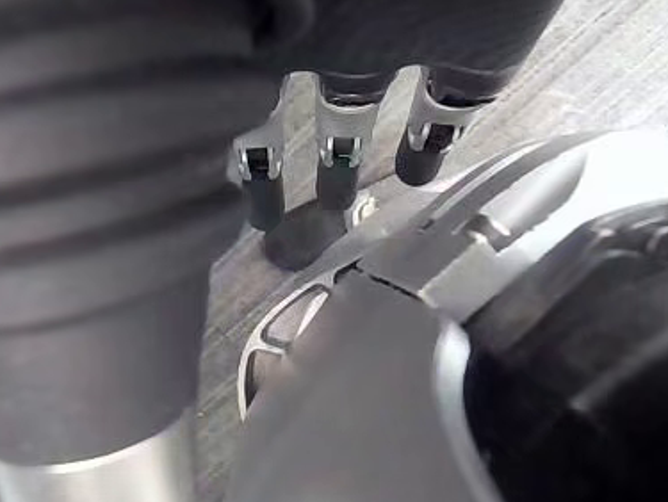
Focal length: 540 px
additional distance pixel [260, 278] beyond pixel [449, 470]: 51.9 cm.
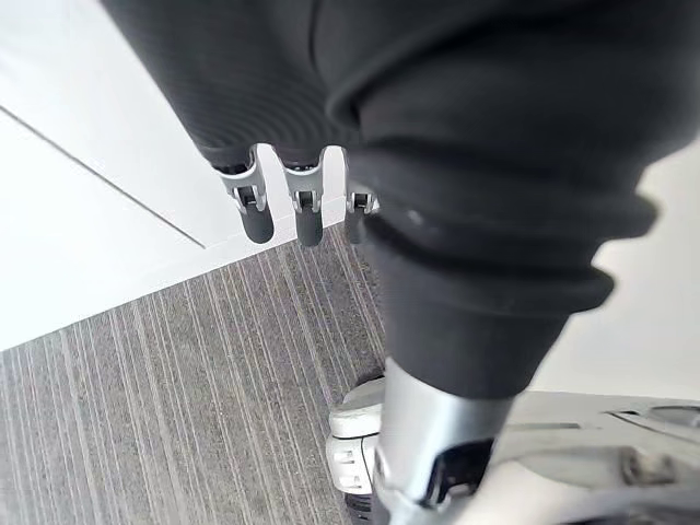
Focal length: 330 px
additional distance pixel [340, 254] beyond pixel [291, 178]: 38.5 cm.
